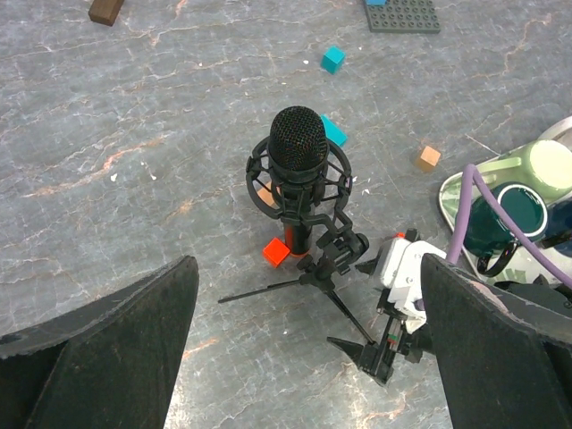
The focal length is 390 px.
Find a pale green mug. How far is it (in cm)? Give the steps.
Pixel: (539, 165)
Endpoints: (519, 147), (542, 199)
Apparent size = √((542 - 519)² + (199 - 147)²) = 57 px
Real size ≈ 7.5 cm
Depth = focal length · real size / apparent size = 390 · 7.5 / 57 = 51.3 cm
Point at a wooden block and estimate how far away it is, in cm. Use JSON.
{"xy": [425, 161], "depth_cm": 55.3}
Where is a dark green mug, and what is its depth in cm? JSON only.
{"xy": [489, 239], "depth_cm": 49.7}
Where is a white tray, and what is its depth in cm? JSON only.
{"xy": [523, 268], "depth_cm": 54.9}
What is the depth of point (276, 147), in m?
0.293
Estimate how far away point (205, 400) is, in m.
0.428
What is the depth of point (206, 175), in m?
0.509
